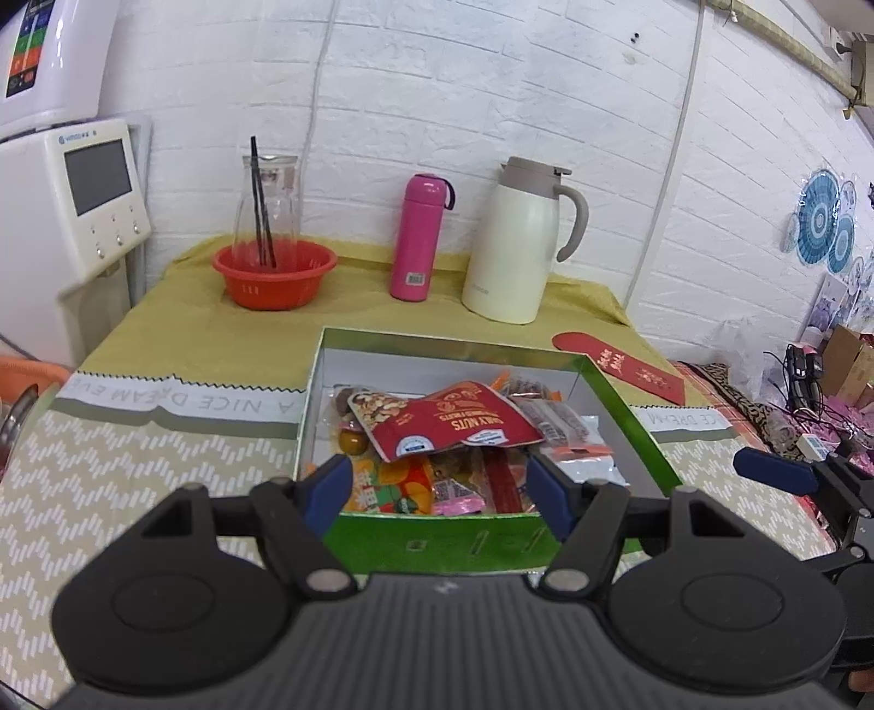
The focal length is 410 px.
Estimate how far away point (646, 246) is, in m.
0.75
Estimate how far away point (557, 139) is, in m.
0.61
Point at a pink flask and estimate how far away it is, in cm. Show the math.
Pixel: (426, 203)
Endpoints: (398, 234), (438, 241)
Span in pixels = √((438 - 398)² + (241 - 234)²) = 41 px
Actual span ≈ 6.2 cm
Distance = focal length × actual span / span in pixels = 410 × 6.2 / 41 = 62.0 cm
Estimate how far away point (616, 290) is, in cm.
79.9
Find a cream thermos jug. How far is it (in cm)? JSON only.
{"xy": [517, 237], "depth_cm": 58.5}
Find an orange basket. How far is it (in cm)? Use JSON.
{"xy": [259, 291], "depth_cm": 48.5}
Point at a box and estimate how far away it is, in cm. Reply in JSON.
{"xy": [381, 361], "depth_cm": 38.8}
